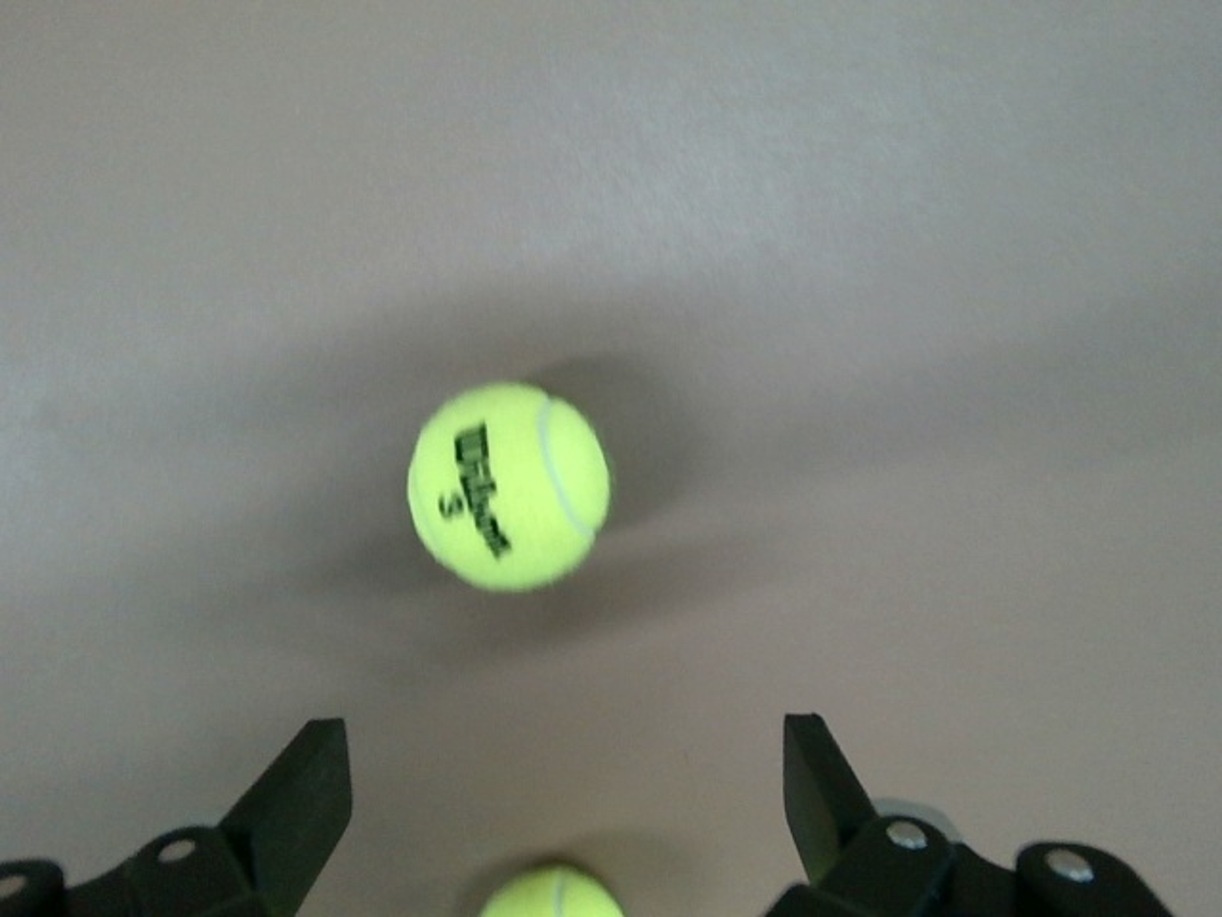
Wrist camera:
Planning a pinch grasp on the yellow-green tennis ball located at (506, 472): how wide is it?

6.7 cm

